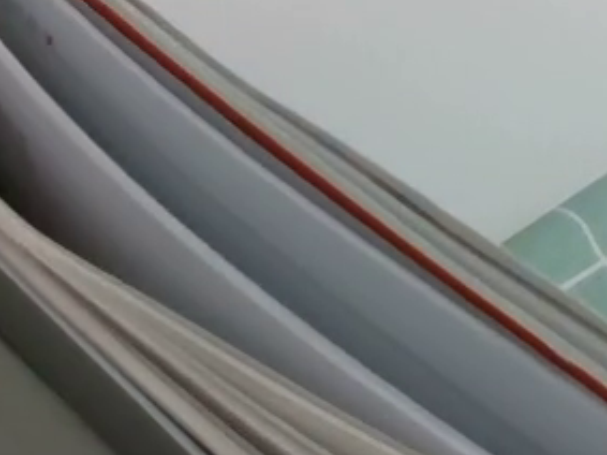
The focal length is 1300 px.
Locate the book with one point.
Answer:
(352, 200)

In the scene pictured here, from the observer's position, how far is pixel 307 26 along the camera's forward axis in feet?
1.407

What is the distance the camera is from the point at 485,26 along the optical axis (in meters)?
0.487

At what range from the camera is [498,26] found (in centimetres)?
49.2

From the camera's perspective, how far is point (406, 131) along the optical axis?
0.493m
